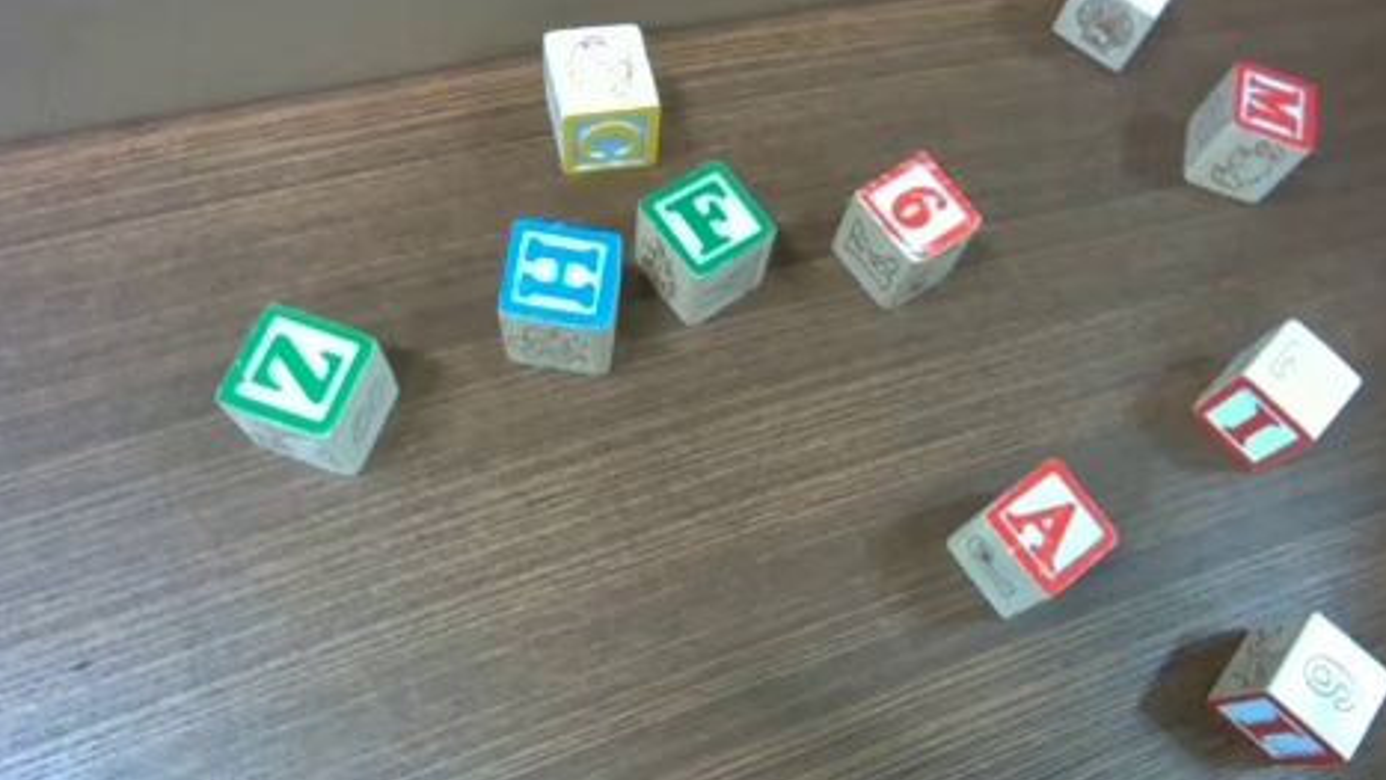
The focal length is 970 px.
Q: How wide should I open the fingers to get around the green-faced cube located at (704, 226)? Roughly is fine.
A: approx. 4 cm
